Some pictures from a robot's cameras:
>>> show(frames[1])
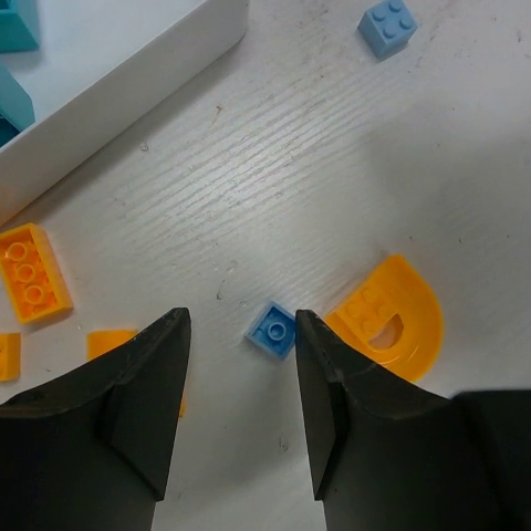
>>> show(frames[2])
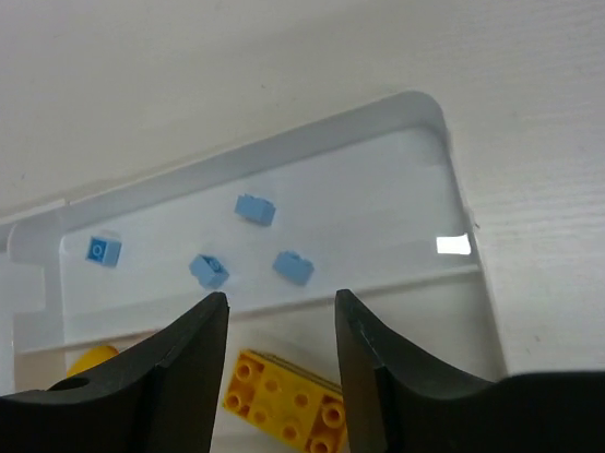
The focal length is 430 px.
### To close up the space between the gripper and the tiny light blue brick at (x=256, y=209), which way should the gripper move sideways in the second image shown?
left

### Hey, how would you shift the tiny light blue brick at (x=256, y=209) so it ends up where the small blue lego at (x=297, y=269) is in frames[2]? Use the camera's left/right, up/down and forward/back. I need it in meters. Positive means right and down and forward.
0.022, 0.031, -0.012

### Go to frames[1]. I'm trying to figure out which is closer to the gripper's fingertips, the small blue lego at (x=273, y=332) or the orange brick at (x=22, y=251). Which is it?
small blue lego

